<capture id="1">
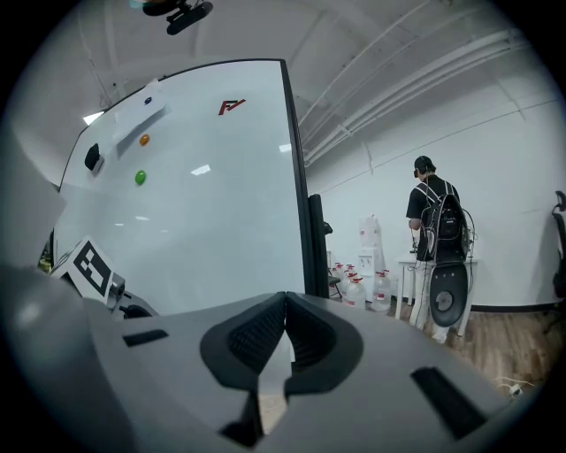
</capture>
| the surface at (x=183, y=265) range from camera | 19.3 centimeters. |
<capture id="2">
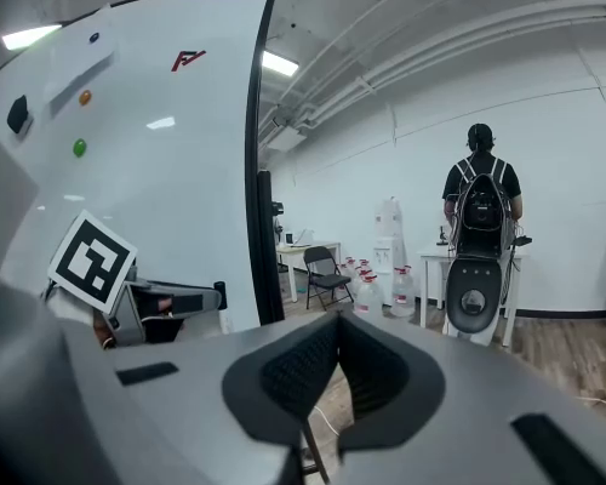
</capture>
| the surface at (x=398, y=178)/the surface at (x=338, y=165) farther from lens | The surface at (x=338, y=165). |
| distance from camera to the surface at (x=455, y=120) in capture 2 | 133.9 centimeters. |
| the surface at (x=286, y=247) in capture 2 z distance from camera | 310.4 centimeters. |
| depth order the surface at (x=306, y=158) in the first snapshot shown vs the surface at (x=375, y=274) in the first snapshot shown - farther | The surface at (x=306, y=158) in the first snapshot shown. |
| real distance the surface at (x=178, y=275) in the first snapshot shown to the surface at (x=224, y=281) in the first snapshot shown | 8.7 centimeters. |
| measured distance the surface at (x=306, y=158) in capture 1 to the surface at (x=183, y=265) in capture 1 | 316.4 centimeters. |
